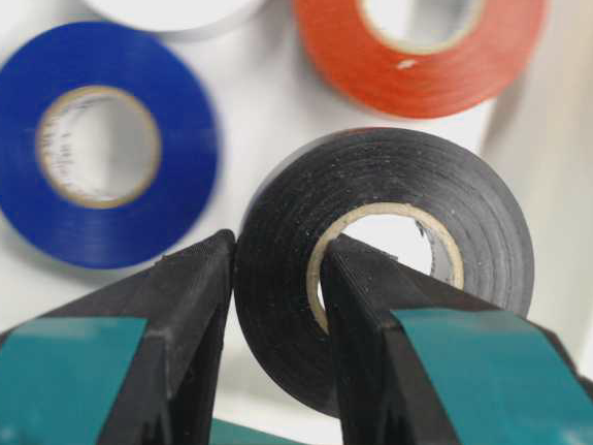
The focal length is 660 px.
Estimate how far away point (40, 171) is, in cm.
20.1
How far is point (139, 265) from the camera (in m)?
0.209
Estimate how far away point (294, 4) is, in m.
0.193
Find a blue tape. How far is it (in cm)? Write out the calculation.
Location: (72, 57)
Endpoints: (11, 58), (184, 231)
Span in pixels = sqrt((184 - 11)^2 + (231 - 58)^2) = 245 px
Real span: about 7.4 cm
Distance = focal length * real span / span in pixels = 660 * 7.4 / 245 = 19.9 cm
